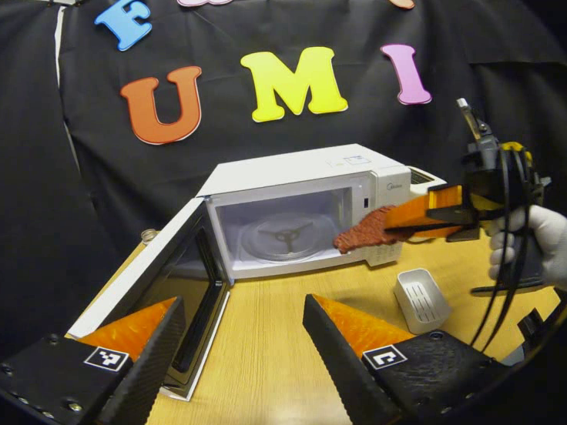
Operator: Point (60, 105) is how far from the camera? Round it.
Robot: ~0.52 metres.
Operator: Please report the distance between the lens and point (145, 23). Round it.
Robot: ~0.53 metres.
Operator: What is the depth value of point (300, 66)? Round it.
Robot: ~0.72 metres.
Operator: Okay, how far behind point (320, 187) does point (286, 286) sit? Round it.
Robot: ~0.07 metres.
